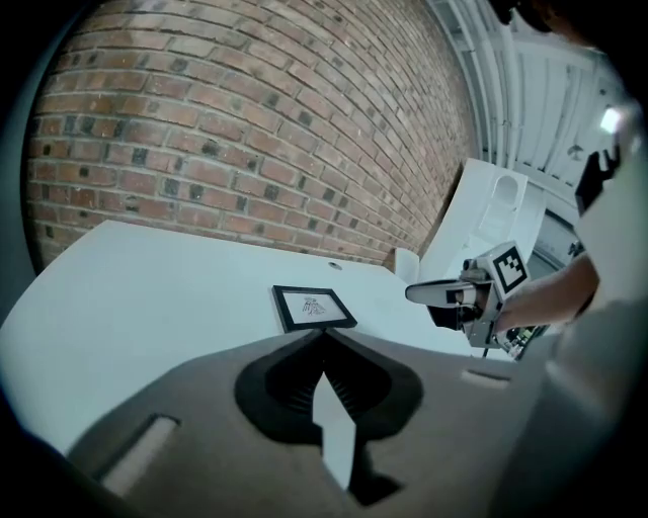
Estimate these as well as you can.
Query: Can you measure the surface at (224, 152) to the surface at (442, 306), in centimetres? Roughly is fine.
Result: ~54 centimetres
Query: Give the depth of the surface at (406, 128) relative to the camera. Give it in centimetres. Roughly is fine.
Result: ~52 centimetres
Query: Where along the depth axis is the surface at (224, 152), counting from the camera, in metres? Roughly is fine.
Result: ~0.29 metres
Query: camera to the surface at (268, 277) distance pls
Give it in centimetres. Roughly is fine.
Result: ~34 centimetres
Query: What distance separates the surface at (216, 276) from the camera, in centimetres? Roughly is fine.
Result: ~26 centimetres
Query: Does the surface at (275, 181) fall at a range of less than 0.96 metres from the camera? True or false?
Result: True
